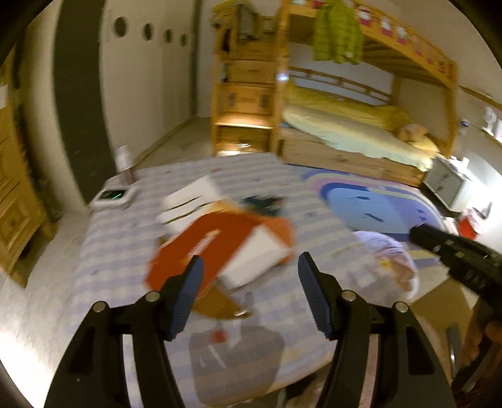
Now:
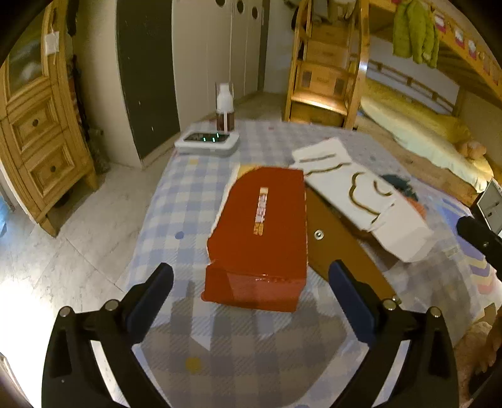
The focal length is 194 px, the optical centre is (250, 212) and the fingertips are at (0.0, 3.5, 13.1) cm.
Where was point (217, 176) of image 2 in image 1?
[116, 228]
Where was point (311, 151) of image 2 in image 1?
[178, 197]
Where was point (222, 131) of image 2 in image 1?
[126, 185]
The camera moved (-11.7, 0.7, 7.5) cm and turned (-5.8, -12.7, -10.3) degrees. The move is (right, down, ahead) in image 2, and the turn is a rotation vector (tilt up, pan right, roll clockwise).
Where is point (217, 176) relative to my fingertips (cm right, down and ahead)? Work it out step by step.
Match in image 1: (116, 228)
Lens distortion: too large to triangulate
Depth by eye ≈ 23.5 cm
Right of the camera = (x − centre x) × depth ÷ focal length = (217 − 250) × 23.5 ÷ 194 = -4.0 cm
Down from the camera = (y − centre y) × depth ÷ focal length = (176 − 212) × 23.5 ÷ 194 = -4.4 cm
Offset = (right, down, depth) − fingertips = (-4.0, -4.4, 23.5) − (0.0, 3.5, 13.1) = (-4.0, -7.9, 10.4) cm
Would closing now pinch that exact spot? no
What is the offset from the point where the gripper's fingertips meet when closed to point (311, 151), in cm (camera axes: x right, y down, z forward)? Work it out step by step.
Match in image 1: (178, 197)
Lens distortion: too large to triangulate
Depth by eye ≈ 23.9 cm
Right of the camera ≈ 8.1 cm
Down from the camera ≈ -8.0 cm
Offset = (right, down, depth) − fingertips = (8.1, -8.0, 23.9) − (0.0, 3.5, 13.1) = (8.1, -11.5, 10.8) cm
Would closing now pinch that exact spot? no
